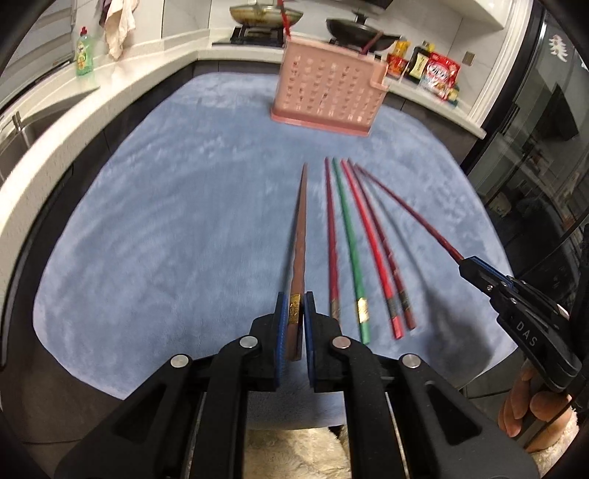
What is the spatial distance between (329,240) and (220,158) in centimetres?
16.5

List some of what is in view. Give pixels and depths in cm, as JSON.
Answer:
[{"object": "blue mat", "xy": [166, 228], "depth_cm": 18.8}, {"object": "pink holder", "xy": [328, 92], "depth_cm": 30.2}, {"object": "brown chopstick", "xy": [300, 228], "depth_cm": 19.9}]

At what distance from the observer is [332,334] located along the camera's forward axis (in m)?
0.09

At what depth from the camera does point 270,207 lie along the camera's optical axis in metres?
0.23

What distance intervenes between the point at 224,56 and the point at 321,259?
757 millimetres

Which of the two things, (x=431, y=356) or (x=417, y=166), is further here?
(x=417, y=166)

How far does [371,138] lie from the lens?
382 mm

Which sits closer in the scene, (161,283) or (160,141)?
(161,283)

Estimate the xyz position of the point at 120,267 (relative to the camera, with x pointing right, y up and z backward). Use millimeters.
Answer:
(-156, -25, -156)

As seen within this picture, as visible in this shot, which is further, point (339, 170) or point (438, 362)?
point (339, 170)

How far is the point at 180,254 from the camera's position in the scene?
0.584 feet

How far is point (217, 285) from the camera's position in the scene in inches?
6.74

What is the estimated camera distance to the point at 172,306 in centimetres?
15.3

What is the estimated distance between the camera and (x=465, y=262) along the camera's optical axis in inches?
6.24

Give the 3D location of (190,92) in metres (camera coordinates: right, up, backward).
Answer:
(-0.223, 0.312, -0.371)

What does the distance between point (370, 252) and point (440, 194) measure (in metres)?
0.23

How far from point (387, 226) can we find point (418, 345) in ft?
0.46

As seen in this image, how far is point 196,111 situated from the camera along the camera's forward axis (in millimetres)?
322
